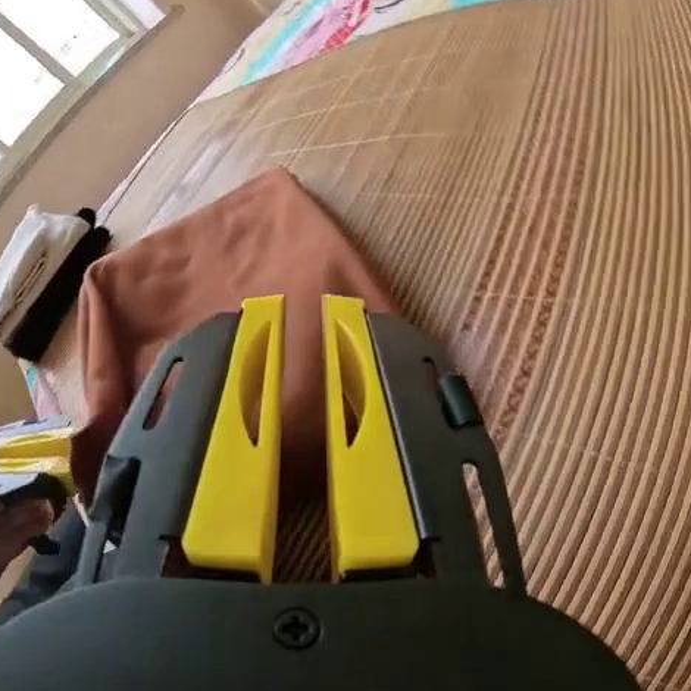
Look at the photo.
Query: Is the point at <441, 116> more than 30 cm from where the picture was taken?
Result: yes
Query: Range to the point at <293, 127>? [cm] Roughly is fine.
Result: 60 cm
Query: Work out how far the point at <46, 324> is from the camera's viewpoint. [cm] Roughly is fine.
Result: 72 cm
